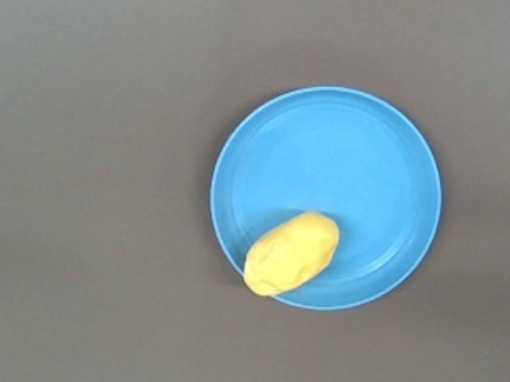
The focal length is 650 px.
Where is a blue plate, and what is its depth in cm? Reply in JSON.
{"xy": [332, 150], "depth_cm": 56.4}
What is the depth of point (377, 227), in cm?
58.1
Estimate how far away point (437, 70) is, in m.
0.552
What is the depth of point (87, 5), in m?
0.536
